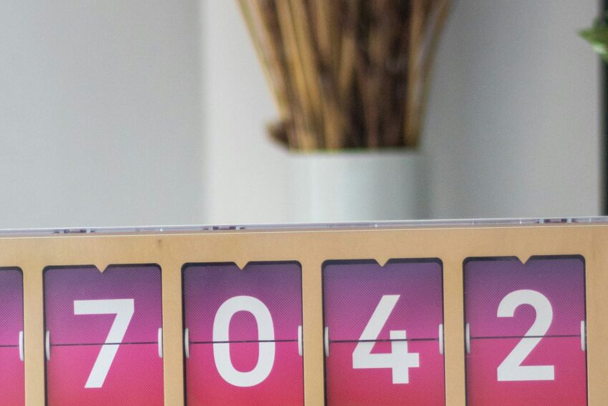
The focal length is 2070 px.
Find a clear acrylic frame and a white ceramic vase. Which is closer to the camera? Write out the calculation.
Clear acrylic frame: pixel (159, 351), depth ≈ 85.3 cm
White ceramic vase: pixel (356, 185), depth ≈ 145.4 cm
Comparison: 85.3 < 145.4
Answer: clear acrylic frame
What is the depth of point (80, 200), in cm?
160.6
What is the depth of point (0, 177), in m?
1.590
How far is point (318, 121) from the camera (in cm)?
147.5
